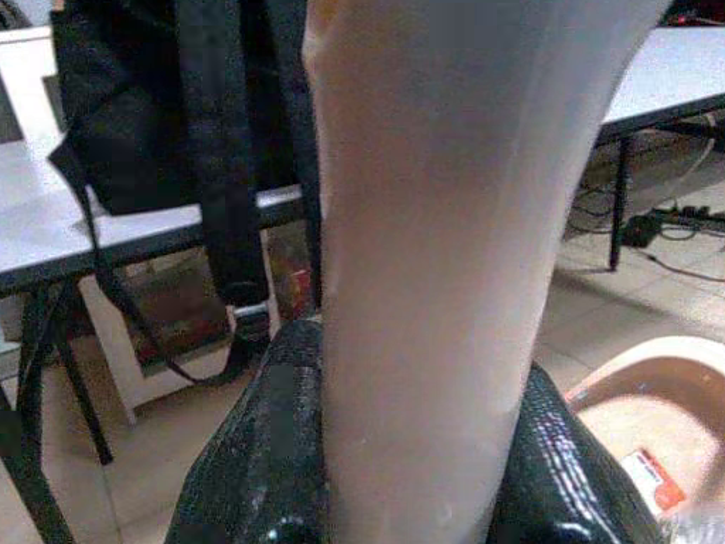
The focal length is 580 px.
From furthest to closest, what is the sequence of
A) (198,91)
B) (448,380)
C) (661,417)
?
1. (661,417)
2. (198,91)
3. (448,380)

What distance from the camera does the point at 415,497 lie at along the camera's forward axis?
0.06 metres

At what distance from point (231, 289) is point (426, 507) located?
40.5cm

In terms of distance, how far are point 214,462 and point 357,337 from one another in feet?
0.07

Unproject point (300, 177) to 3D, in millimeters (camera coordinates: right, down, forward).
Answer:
(-48, -73, 453)

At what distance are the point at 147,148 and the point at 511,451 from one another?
47.4 cm

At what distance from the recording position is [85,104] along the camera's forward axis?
46.6 centimetres

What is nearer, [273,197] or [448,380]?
[448,380]

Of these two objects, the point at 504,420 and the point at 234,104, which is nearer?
the point at 504,420

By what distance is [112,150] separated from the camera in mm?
477

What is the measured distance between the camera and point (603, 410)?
2.089 ft

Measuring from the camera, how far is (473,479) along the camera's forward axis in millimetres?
60

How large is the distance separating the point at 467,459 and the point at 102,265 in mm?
463

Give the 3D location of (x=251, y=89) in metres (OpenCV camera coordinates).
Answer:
(-0.084, -0.137, 0.438)

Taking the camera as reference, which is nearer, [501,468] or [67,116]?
[501,468]

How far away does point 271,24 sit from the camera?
40.7 centimetres

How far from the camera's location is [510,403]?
5.9 centimetres

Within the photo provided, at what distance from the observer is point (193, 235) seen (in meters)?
0.49

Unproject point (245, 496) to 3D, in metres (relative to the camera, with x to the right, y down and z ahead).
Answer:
(-0.012, 0.023, 0.057)

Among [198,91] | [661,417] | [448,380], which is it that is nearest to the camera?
[448,380]

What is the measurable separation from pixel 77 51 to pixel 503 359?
0.51 metres

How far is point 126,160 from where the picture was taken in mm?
481

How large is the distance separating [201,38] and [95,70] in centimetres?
12.6
